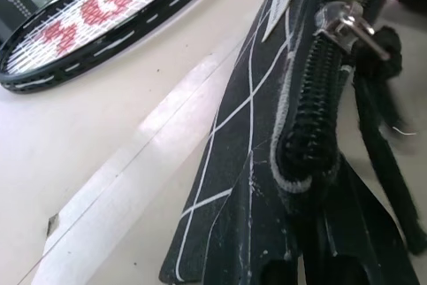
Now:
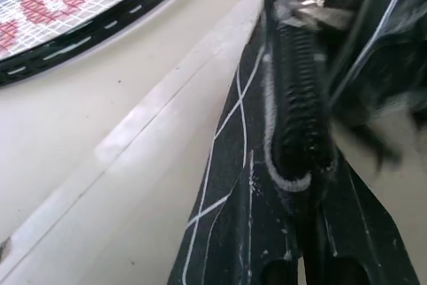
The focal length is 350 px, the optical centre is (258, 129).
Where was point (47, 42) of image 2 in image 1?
[97, 38]
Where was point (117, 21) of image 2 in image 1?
[157, 15]
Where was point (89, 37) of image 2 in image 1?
[133, 31]
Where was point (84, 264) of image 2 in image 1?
[115, 237]
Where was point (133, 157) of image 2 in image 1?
[165, 139]
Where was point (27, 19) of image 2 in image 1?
[84, 22]
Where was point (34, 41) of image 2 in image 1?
[88, 40]
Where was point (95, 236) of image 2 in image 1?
[126, 212]
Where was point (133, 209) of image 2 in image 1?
[161, 187]
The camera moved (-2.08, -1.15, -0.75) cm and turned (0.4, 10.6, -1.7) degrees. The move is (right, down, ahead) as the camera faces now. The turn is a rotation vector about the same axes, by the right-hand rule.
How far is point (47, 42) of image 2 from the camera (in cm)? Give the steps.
Same point in image 1: (97, 38)
Lens distortion: small
Corrected for the turn = (97, 38) rotated by (-0.4, -10.6, 1.7) degrees = (14, 24)
Shift in x = 14 - 47 = -33 px
Pixels from centre = 14 - 258 = -244 px
Depth = (focal length · move right - pixels from centre · move ahead) / shift = (350 · (-2.08) - (-244) · (-0.75)) / (-33) = (-728 - 183) / (-33) = -911 / (-33) = 27.6 cm
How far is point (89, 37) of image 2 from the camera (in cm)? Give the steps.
Same point in image 1: (133, 31)
Lens distortion: small
Corrected for the turn = (133, 31) rotated by (-0.4, -10.6, 1.7) degrees = (58, 20)
Shift in x = 58 - 89 = -31 px
Pixels from centre = 58 - 258 = -200 px
Depth = (focal length · move right - pixels from centre · move ahead) / shift = (350 · (-2.08) - (-200) · (-0.75)) / (-31) = (-728 - 150) / (-31) = -878 / (-31) = 28.3 cm
